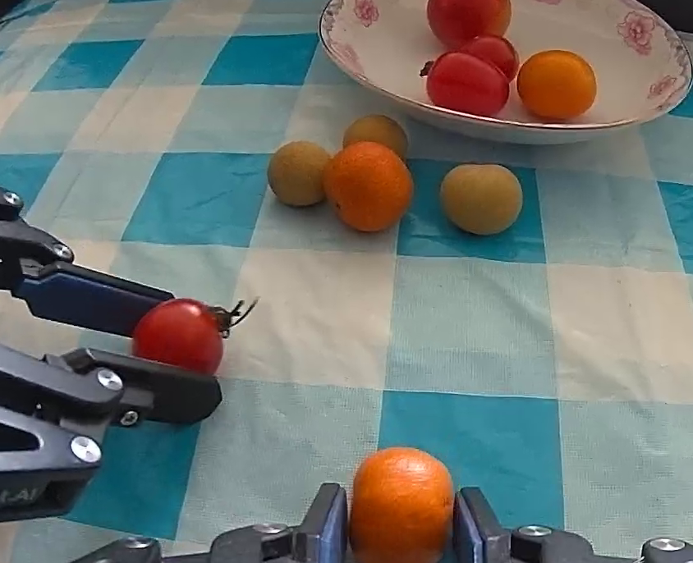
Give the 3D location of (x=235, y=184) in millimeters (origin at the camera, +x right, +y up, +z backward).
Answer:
(-47, 42, -256)

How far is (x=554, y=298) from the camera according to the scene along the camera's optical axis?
0.208 metres

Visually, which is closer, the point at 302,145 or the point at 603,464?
the point at 603,464

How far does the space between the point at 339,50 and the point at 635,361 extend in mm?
186

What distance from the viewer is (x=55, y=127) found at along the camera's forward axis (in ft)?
0.965

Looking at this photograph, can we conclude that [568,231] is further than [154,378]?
Yes

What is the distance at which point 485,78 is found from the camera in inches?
9.68

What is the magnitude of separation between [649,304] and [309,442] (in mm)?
130

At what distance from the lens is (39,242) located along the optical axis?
0.166 metres

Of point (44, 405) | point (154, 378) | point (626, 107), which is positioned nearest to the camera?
point (44, 405)

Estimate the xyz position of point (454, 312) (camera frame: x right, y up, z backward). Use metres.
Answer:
(0.037, -0.010, -0.208)

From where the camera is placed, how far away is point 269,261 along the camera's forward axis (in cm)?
22.8

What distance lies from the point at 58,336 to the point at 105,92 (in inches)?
6.45

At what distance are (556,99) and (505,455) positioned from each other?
159 mm

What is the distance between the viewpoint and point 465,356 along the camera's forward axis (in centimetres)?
19.6

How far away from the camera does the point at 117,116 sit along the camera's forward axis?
297mm

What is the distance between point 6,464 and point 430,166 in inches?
8.03

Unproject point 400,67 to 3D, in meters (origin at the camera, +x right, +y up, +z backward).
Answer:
(0.025, 0.108, -0.295)

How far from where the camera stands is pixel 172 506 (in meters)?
0.169

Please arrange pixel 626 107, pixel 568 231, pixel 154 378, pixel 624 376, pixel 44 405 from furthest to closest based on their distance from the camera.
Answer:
pixel 626 107
pixel 568 231
pixel 624 376
pixel 154 378
pixel 44 405

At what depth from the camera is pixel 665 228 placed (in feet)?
0.740

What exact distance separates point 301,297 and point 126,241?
8.1cm
